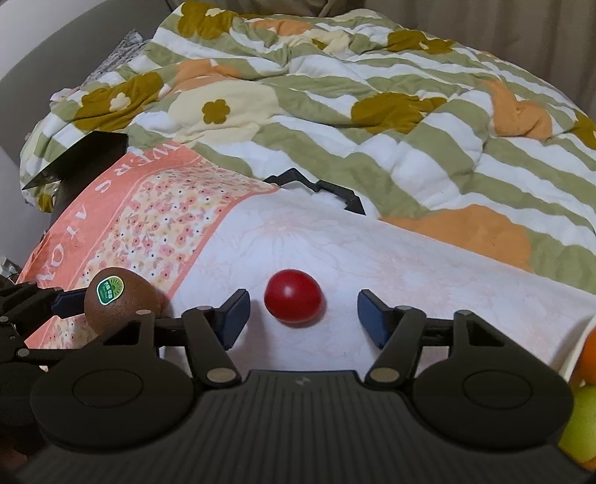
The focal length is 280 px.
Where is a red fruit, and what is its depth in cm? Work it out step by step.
Pixel: (292, 295)
Endpoints: (264, 296), (322, 296)
Span in the image = 322 - 264 = 58 px
True span ≈ 3.3 cm
Depth = focal length × true span / span in the image = 280 × 3.3 / 58 = 15.9 cm
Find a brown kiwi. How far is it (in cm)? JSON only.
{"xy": [116, 293], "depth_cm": 14.2}
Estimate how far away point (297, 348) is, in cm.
15.4
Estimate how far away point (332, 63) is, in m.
0.604
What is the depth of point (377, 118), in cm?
50.2
